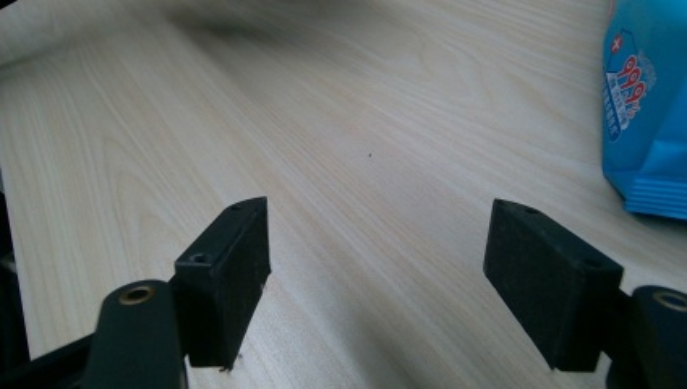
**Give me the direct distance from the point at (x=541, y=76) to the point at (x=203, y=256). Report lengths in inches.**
6.9

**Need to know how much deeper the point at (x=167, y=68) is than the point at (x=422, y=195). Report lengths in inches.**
4.2

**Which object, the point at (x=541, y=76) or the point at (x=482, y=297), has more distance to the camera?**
point at (x=541, y=76)

